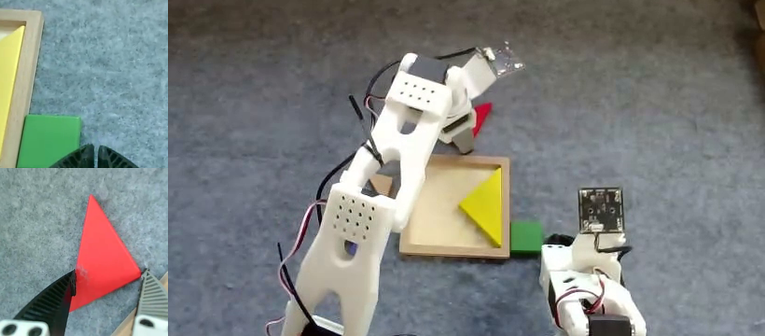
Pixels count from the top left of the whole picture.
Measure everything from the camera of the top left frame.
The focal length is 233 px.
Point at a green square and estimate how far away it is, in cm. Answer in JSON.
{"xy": [49, 140], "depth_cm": 14.5}
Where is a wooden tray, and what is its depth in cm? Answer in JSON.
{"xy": [33, 50], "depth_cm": 16.7}
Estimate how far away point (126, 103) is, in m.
0.16
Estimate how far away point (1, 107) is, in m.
0.15
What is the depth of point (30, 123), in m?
0.15
